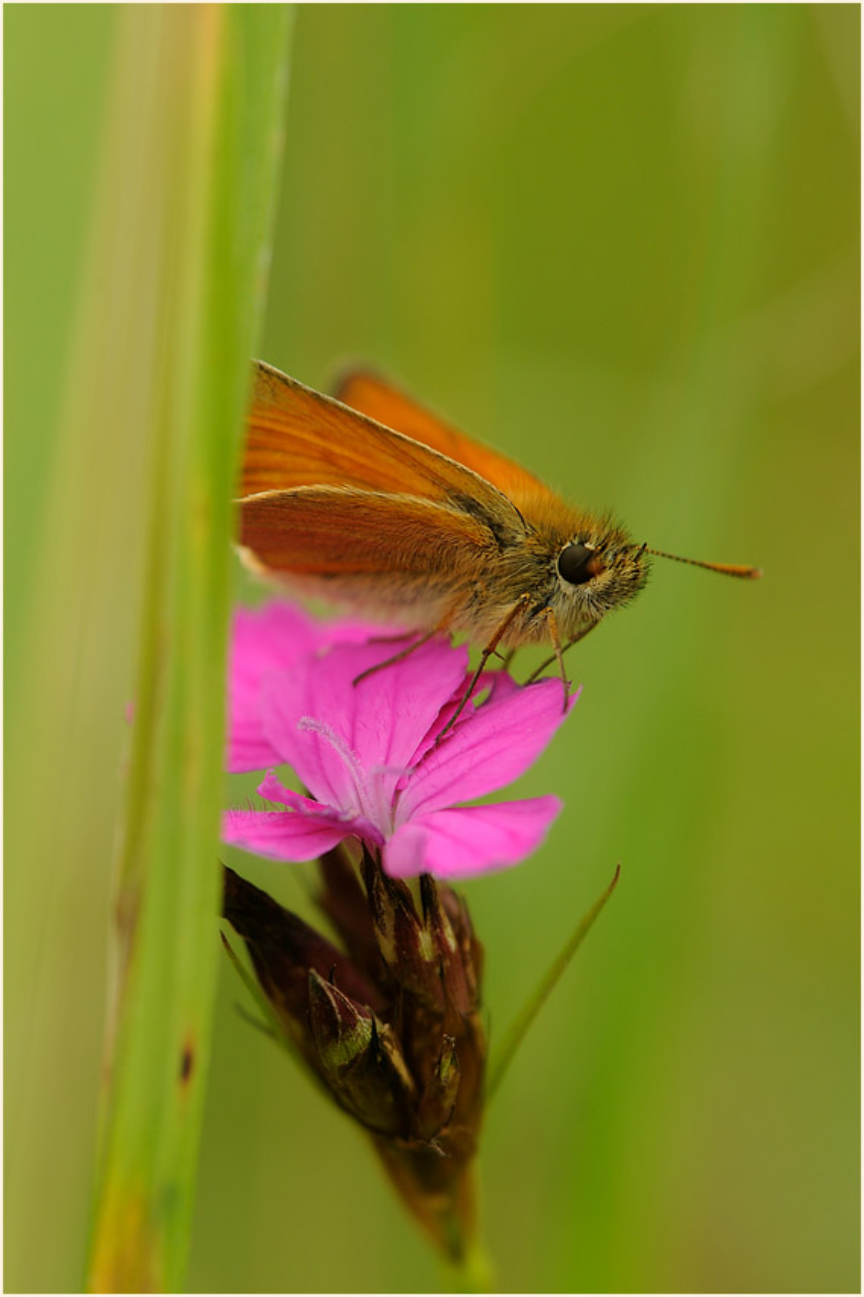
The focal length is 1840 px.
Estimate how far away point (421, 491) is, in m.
0.082
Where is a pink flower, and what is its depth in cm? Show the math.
Position in the image: (381, 749)
Edges: (230, 685), (558, 810)
Size in the image = sqrt((558 - 230)^2 + (810 - 685)^2) = 351 px
Actual size ≈ 1.4 cm
Depth = focal length * actual size / size in the image = 1840 * 1.4 / 351 = 7.3 cm
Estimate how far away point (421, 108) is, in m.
0.097
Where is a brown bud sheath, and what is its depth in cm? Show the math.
Position in the image: (383, 1021)
Edges: (322, 860), (468, 1240)
Size in the image = sqrt((468 - 322)^2 + (1240 - 860)^2) = 407 px
Actual size ≈ 1.5 cm
Depth = focal length * actual size / size in the image = 1840 * 1.5 / 407 = 6.8 cm
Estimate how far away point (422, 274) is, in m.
0.106
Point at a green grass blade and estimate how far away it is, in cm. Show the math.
Position in the image: (182, 624)
Edges: (146, 1290), (201, 14)
Size in the image = sqrt((201 - 146)^2 + (1290 - 14)^2) = 1277 px
Actual size ≈ 3.9 cm
Depth = focal length * actual size / size in the image = 1840 * 3.9 / 1277 = 5.6 cm
